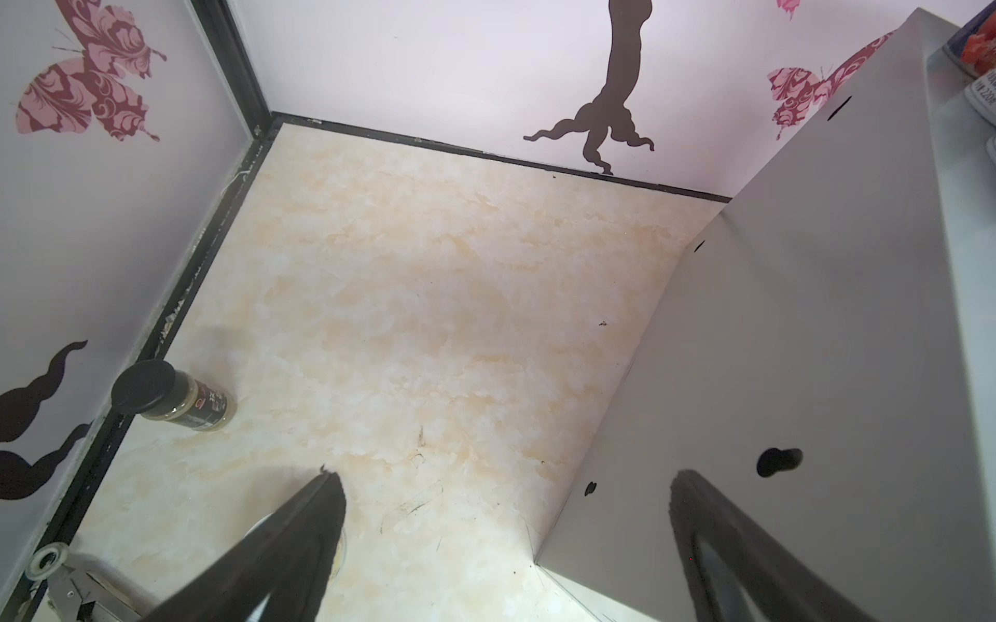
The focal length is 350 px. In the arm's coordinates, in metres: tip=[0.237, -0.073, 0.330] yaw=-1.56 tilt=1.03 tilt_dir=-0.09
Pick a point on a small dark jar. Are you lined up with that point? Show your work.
Small dark jar: at (172, 398)
Spot straight below the gripper: (448, 521)
Offset right in the picture ≈ -0.235 m
Offset up in the picture ≈ 0.081 m
Picture right, in the arm's axes = (cos(yaw), sin(yaw)) = (cos(-1.56), sin(-1.56)) = (0.011, -1.000)
Picture up, in the arm's axes = (-sin(yaw), cos(yaw)) = (1.000, 0.011)
Move = offset right × picture right + offset up × picture up = -0.235 × (0.011, -1.000) + 0.081 × (1.000, 0.011) = (0.078, 0.236) m
Target = tip + move = (0.237, -0.073) + (0.078, 0.236) = (0.315, 0.163) m
Distance to move = √(0.078² + 0.236²) = 0.249 m
Lined up (within 0.02 m)? 0.249 ≥ 0.02, so no
